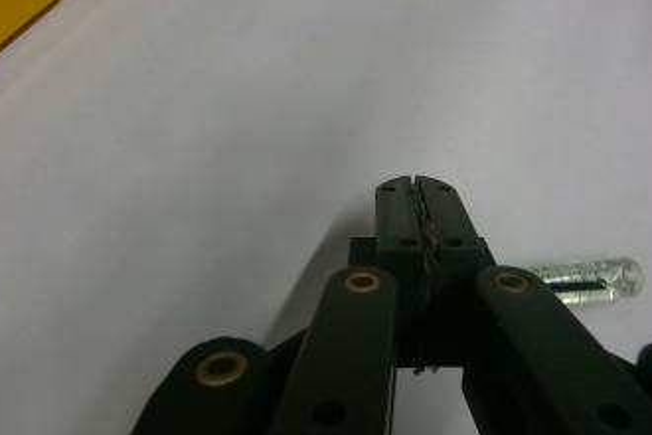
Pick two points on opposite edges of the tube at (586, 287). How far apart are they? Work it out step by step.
Real size: about 1.0 cm
Opposite edges: (585, 262), (588, 302)
Apparent size = sqrt((588 - 585)^2 + (302 - 262)^2) = 40 px
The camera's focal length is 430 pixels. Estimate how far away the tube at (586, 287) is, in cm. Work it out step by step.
Depth = focal length * real size / apparent size = 430 * 1.0 / 40 = 10.8 cm
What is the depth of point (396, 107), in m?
0.13
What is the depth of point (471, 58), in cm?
14.3
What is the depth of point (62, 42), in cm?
13.0
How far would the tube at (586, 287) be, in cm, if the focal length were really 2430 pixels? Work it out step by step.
Depth = focal length * real size / apparent size = 2430 * 1.0 / 40 = 60.8 cm
